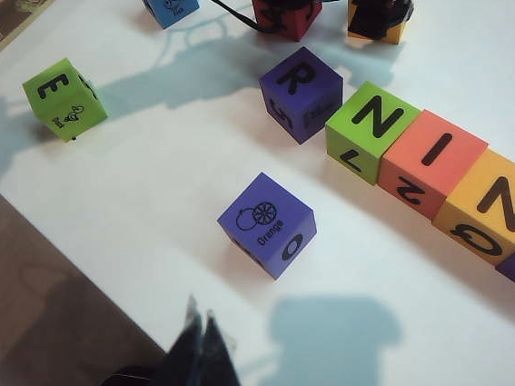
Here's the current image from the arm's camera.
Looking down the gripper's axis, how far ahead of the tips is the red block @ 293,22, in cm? Close to 36.4 centimeters.
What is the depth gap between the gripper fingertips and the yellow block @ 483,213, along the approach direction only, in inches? Approximately 6.2 inches.
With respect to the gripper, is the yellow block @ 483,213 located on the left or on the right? Looks like right.
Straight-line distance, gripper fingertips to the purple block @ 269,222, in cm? The purple block @ 269,222 is 20.8 centimeters away.
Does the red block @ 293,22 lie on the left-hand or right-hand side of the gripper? For the red block @ 293,22, it's right.
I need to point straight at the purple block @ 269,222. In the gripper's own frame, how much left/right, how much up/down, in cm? It's 2.6 centimeters right and 11.1 centimeters down in the gripper's frame.
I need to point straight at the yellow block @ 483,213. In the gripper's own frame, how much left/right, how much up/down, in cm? The in-plane displacement from the gripper axis to the yellow block @ 483,213 amounts to 16.6 centimeters right and 8.8 centimeters down.
